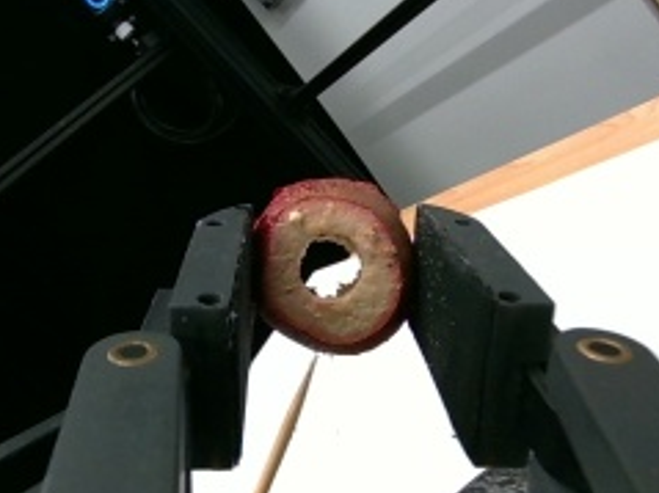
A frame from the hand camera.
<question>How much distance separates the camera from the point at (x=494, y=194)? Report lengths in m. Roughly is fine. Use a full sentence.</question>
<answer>The point at (x=494, y=194) sits 0.48 meters from the camera.</answer>
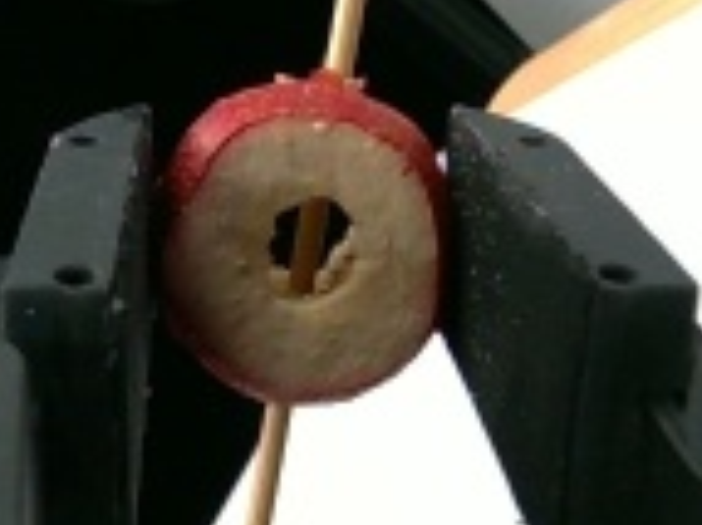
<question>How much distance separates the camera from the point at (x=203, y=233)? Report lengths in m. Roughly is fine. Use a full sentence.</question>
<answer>The point at (x=203, y=233) sits 0.11 meters from the camera.</answer>
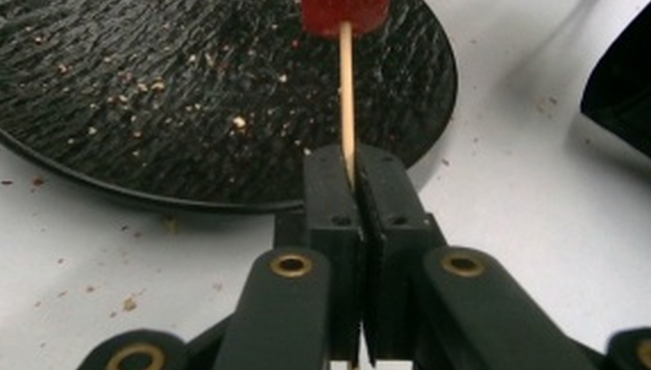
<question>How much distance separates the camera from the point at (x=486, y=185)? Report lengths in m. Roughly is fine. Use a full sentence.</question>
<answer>The point at (x=486, y=185) sits 0.21 meters from the camera.</answer>
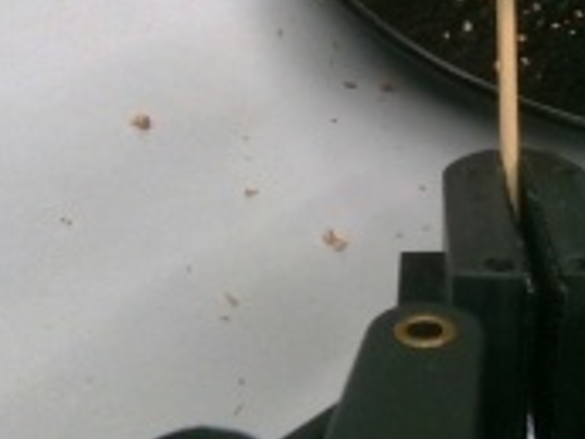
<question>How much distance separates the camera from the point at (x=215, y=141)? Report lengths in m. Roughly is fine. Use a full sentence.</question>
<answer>The point at (x=215, y=141) sits 0.18 meters from the camera.</answer>
